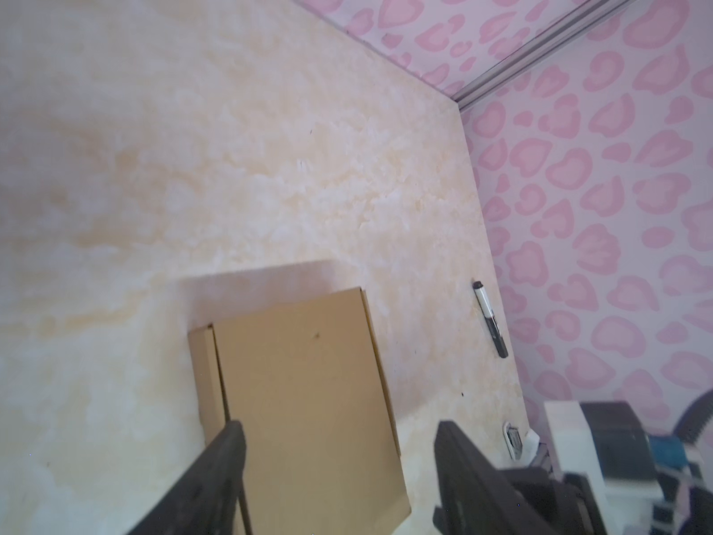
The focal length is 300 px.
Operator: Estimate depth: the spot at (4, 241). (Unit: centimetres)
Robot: It's 16.7 centimetres away.
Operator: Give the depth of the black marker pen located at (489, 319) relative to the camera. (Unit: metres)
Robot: The camera is 0.567 metres from the black marker pen located at (489, 319).
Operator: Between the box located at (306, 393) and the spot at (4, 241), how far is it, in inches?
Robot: Roughly 8.4 inches.
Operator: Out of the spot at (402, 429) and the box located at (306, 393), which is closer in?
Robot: The box located at (306, 393) is nearer the lens.
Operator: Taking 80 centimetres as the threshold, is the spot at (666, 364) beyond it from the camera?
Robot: No.
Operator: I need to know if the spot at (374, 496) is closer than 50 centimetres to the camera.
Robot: Yes.
